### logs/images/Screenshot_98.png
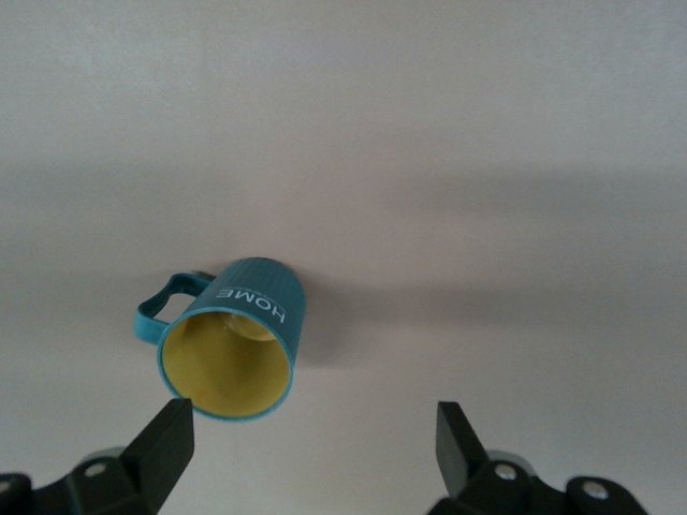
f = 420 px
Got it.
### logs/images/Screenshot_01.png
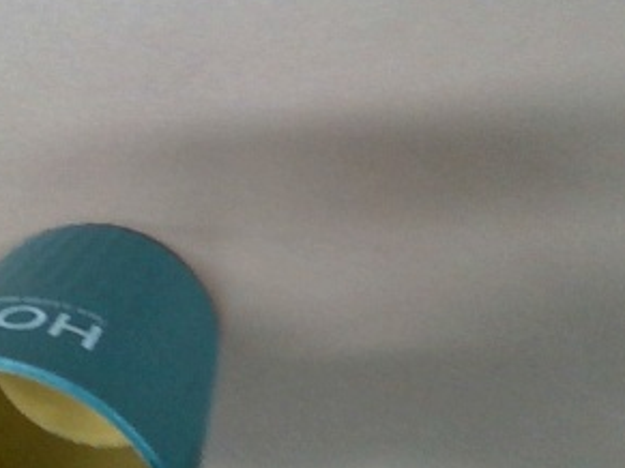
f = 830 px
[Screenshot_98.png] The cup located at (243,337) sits 34.8 centimetres from the camera.
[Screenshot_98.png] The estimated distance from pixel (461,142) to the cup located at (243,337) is 23.0 centimetres.
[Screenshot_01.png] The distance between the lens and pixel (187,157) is 23.3 centimetres.
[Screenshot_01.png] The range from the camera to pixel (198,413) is 18.8 centimetres.
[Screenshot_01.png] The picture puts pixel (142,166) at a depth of 23.3 centimetres.
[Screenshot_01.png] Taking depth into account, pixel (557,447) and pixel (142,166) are 15.0 centimetres apart.
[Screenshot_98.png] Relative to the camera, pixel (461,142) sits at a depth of 29.0 centimetres.
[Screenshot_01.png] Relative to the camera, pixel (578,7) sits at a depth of 22.4 centimetres.
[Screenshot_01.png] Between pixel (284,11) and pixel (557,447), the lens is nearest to pixel (284,11).
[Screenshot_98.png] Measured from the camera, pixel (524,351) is 34.5 centimetres away.
